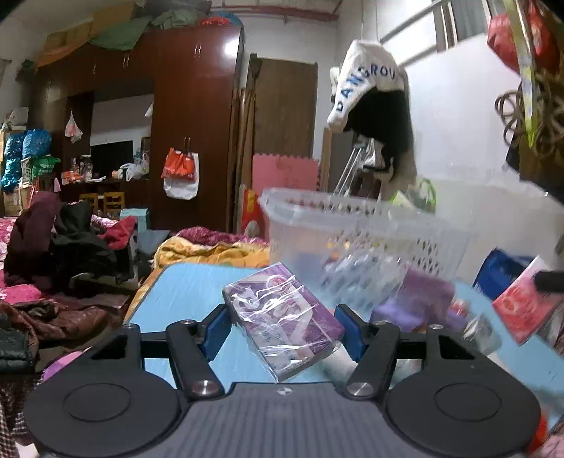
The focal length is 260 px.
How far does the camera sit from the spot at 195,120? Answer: Maybe 2.09 m.
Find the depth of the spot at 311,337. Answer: Depth: 0.12 m.
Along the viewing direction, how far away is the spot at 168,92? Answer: Somewhere near 1.96 m.
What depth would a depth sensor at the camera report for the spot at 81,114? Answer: It's roughly 2.05 m from the lens.
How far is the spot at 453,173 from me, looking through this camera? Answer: Estimated at 0.93 m.
